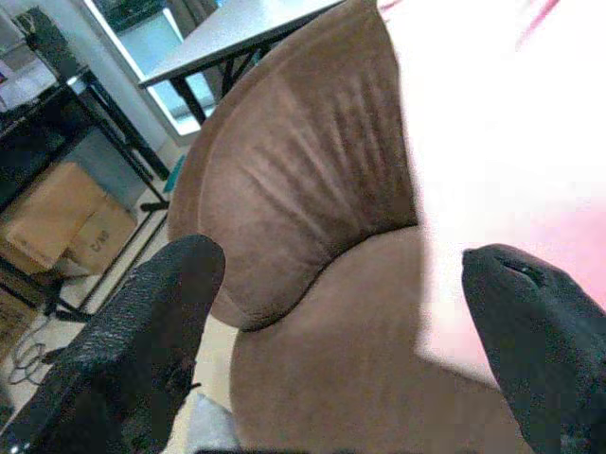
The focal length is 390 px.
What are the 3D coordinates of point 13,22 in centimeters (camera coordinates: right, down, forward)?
(-109.3, -76.3, 142.8)

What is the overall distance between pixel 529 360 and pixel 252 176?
0.550 metres

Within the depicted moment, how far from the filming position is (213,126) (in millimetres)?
622

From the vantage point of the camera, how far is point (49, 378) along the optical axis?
0.190 feet

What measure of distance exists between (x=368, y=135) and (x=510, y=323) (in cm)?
55.6

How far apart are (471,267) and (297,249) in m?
0.552

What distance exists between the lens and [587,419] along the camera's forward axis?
63 millimetres

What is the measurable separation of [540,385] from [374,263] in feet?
1.924

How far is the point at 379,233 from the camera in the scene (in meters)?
0.704

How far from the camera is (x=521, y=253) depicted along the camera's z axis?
3.33 inches

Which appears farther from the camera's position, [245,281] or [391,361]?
[245,281]

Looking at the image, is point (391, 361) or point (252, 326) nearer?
point (391, 361)

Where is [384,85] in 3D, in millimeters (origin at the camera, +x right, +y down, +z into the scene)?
(117, -213, 580)

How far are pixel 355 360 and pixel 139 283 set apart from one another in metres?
0.491

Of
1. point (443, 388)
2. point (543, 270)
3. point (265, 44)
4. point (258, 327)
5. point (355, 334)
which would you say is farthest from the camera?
point (265, 44)

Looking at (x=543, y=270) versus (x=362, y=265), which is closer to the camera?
(x=543, y=270)

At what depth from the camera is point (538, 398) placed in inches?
2.82

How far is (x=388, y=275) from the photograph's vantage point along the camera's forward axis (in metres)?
0.616

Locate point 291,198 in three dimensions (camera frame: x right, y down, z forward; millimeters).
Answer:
(-26, -46, 626)

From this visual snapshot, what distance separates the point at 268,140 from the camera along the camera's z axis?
1.994ft

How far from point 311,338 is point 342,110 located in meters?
0.358

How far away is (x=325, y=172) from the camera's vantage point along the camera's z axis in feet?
2.079

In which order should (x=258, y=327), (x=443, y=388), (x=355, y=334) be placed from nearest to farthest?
(x=443, y=388)
(x=355, y=334)
(x=258, y=327)
